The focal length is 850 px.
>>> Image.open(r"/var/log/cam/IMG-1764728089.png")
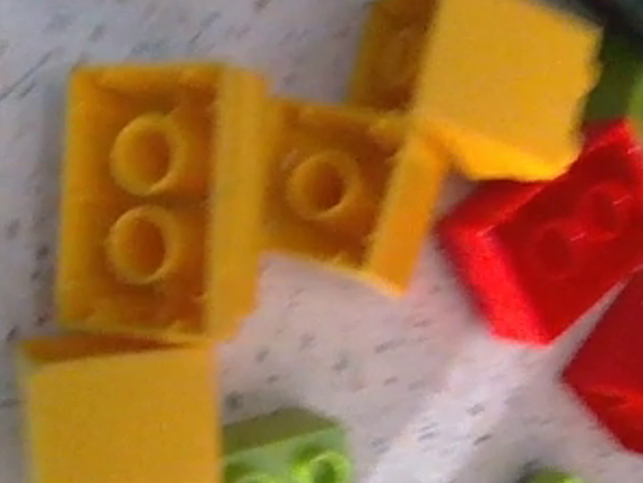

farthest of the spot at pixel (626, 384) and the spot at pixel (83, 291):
The spot at pixel (626, 384).
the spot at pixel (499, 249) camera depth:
182 millimetres.
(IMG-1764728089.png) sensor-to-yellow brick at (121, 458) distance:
139 millimetres.
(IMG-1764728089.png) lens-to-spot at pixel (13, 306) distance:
159 millimetres.
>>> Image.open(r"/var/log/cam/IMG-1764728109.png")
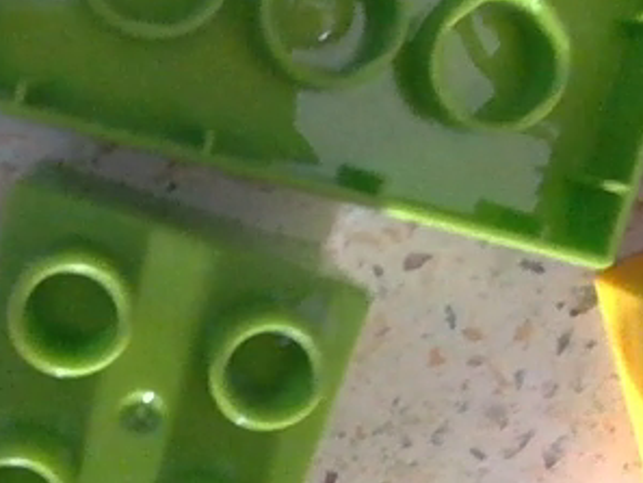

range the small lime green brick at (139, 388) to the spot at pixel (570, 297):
52 millimetres.
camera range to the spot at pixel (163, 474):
71 millimetres.
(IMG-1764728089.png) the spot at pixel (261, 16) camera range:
181 millimetres.
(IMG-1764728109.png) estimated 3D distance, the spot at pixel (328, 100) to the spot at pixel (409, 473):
45 millimetres.
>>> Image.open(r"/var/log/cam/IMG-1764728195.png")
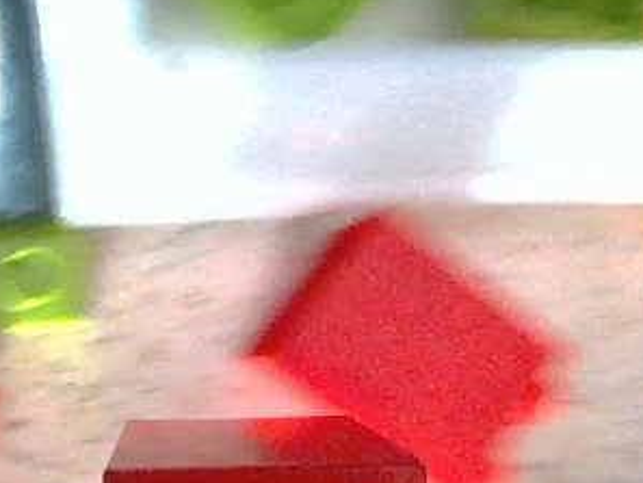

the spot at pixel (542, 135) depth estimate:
132 millimetres.
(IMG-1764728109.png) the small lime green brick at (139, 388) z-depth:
69 millimetres.
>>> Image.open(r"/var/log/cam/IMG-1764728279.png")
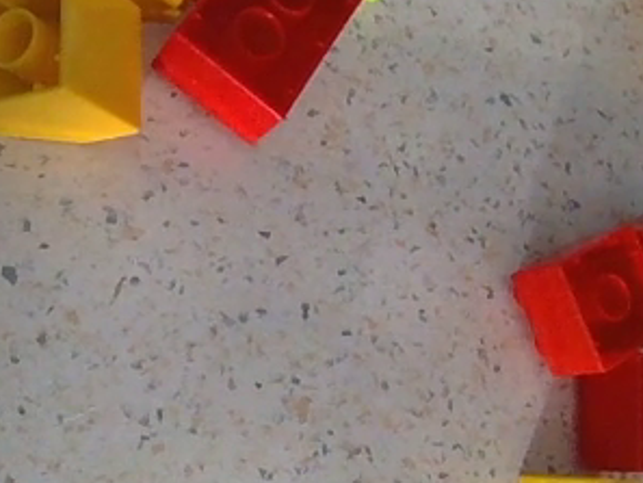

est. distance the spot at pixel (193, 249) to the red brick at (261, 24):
56 millimetres.
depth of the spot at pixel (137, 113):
190 millimetres.
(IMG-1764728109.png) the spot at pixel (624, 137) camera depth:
82 millimetres.
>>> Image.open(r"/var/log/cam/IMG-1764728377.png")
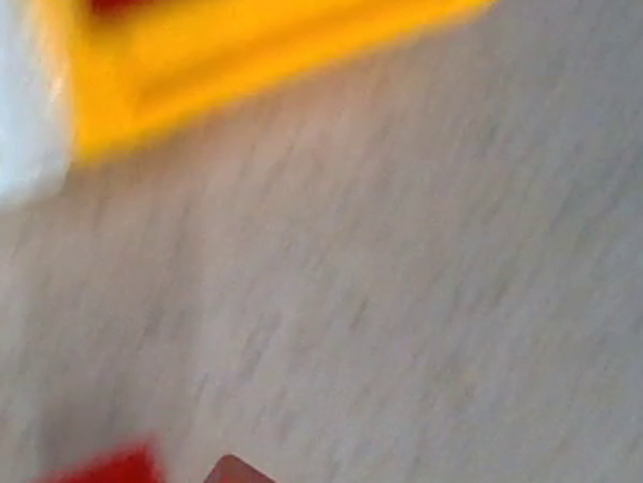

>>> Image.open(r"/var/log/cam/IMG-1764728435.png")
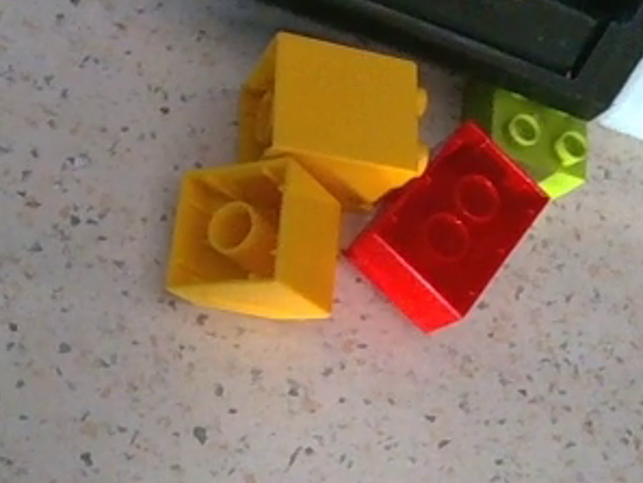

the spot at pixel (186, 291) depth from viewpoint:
203 millimetres.
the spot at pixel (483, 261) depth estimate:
222 millimetres.
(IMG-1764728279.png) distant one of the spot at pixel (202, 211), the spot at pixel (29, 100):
The spot at pixel (202, 211).
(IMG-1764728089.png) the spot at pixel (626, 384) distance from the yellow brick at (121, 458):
123 millimetres.
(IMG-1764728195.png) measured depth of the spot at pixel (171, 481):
76 millimetres.
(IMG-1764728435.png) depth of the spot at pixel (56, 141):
211 millimetres.
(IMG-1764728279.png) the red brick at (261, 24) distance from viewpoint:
201 millimetres.
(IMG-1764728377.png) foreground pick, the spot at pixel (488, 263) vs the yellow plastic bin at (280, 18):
The yellow plastic bin at (280, 18).
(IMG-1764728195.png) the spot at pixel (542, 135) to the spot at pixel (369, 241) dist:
31 millimetres.
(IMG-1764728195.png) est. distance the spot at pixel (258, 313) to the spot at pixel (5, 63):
71 millimetres.
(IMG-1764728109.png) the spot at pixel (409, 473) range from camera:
97 millimetres.
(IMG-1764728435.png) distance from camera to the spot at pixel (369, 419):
221 millimetres.
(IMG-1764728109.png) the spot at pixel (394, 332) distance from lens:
94 millimetres.
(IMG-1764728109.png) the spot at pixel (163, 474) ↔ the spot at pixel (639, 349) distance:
54 millimetres.
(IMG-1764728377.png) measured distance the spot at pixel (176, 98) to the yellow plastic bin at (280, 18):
30 millimetres.
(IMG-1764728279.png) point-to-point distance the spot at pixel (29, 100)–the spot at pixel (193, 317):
63 millimetres.
